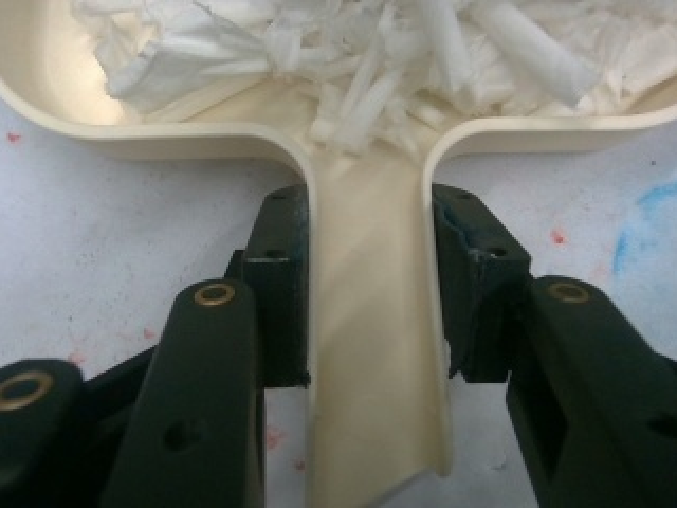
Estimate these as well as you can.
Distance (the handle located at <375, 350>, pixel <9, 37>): 10.7 cm
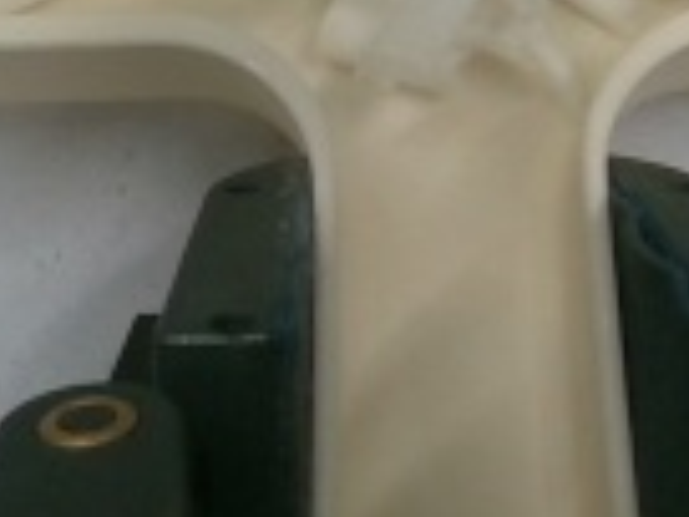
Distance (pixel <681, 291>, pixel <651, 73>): 2.8 cm
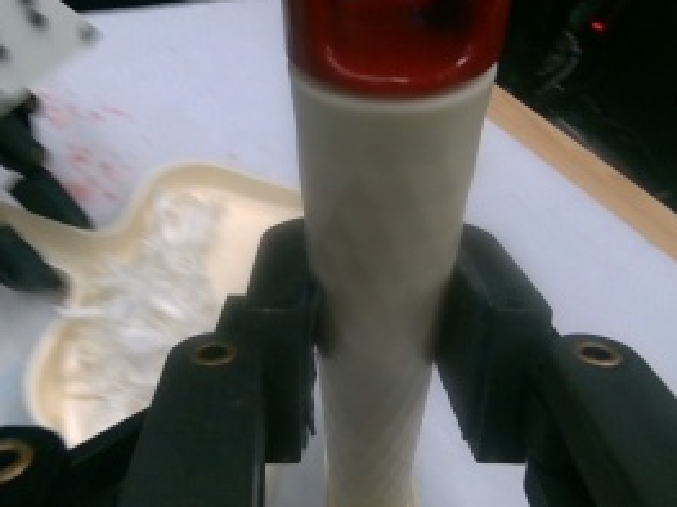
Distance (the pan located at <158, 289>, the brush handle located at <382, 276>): 21.6 cm
